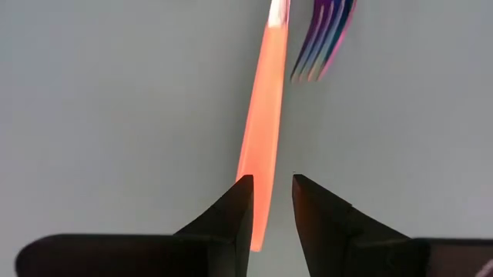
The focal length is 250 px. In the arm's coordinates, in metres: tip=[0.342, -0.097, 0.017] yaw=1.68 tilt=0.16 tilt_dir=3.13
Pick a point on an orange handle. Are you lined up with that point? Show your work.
Orange handle: pixel (262, 138)
Spot straight below the gripper: (266, 164)
Error right in the picture: about -0.002 m
Error up in the picture: about 0.016 m
Picture right, in the arm's axes = (cos(yaw), sin(yaw)) = (cos(1.68), sin(1.68)) = (-0.109, 0.994)
Picture up, in the arm's axes = (-sin(yaw), cos(yaw)) = (-0.994, -0.109)
Move = error right * picture right + error up * picture up = -0.002 * (-0.109, 0.994) + 0.016 * (-0.994, -0.109) = (-0.016, -0.004) m
Goal = tip + move = (0.342, -0.097) + (-0.016, -0.004) = (0.326, -0.101) m
Distance to move = sqrt((-0.016)^2 + (-0.004)^2) = 0.016 m
Lined up (within 0.02 m)? 0.016 < 0.02, so yes
